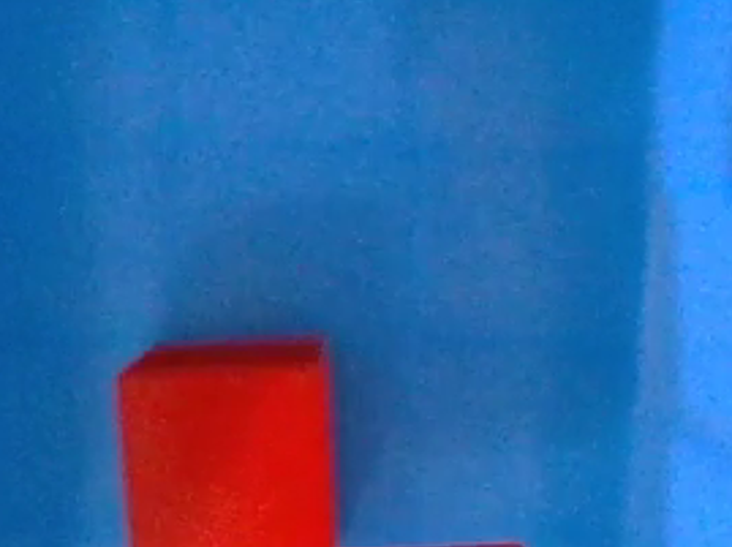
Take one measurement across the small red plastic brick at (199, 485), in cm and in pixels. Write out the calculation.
Physical size ≈ 3.2 cm
Edges: (127, 490), (333, 476)
Size in the image = √((333 - 127)² + (490 - 476)²) = 206 px
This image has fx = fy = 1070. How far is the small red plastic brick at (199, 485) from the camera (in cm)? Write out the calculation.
Depth = focal length × physical size / size in the image = 1070 × 3.2 / 206 = 16.6 cm
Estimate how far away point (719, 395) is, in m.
0.163
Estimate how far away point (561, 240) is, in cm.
18.8
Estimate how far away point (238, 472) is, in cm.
16.5
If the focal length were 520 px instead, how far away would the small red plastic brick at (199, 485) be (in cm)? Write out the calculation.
Depth = focal length × physical size / size in the image = 520 × 3.2 / 206 = 8.1 cm
